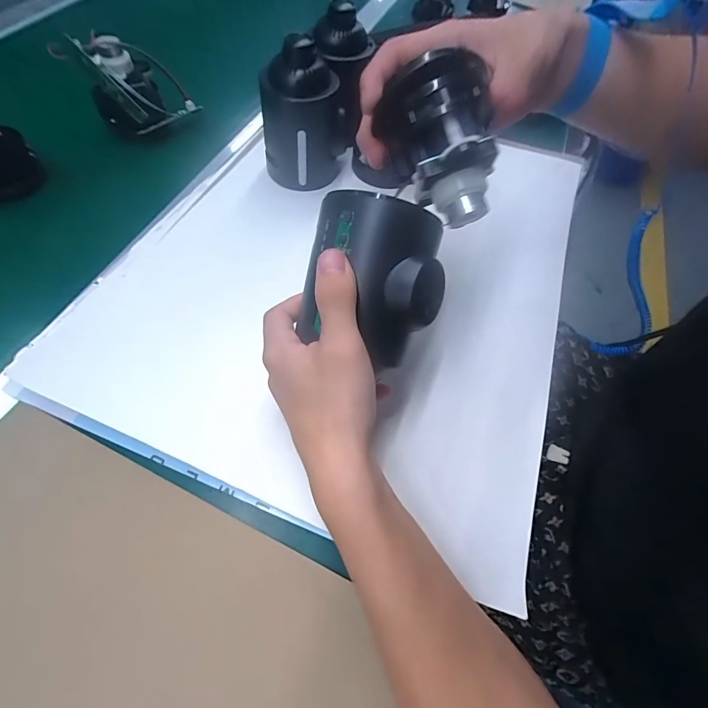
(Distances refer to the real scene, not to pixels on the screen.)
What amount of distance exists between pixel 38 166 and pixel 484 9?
71.8 cm

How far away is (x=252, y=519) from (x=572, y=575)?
0.290 metres

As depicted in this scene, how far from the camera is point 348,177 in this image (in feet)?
1.424

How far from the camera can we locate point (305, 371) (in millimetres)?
193

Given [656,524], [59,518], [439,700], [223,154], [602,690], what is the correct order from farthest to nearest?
[59,518] → [223,154] → [602,690] → [656,524] → [439,700]

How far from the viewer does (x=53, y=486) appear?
0.502m

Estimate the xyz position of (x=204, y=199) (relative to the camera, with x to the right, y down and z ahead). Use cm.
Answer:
(-15.8, -16.3, 39.3)

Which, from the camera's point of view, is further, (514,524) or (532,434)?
(532,434)

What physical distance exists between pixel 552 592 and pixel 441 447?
19.5 centimetres

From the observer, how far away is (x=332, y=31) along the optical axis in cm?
37.1

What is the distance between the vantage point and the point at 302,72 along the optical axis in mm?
329

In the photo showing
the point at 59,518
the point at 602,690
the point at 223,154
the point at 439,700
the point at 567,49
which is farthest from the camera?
the point at 59,518

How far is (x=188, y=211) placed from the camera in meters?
0.382

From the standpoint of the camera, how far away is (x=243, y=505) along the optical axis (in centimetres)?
25.0

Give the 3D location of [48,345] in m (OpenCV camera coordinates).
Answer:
(-0.238, -0.007, 0.289)

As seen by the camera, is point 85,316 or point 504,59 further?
point 85,316

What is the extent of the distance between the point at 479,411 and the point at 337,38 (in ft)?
1.281

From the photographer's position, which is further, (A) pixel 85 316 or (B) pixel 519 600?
(A) pixel 85 316

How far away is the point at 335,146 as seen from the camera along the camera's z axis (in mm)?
393

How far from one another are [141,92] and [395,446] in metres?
0.463

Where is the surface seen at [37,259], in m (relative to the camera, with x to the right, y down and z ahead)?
(-0.359, -0.108, 0.422)

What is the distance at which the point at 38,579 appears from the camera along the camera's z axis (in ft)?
1.506

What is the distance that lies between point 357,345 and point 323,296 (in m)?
0.030
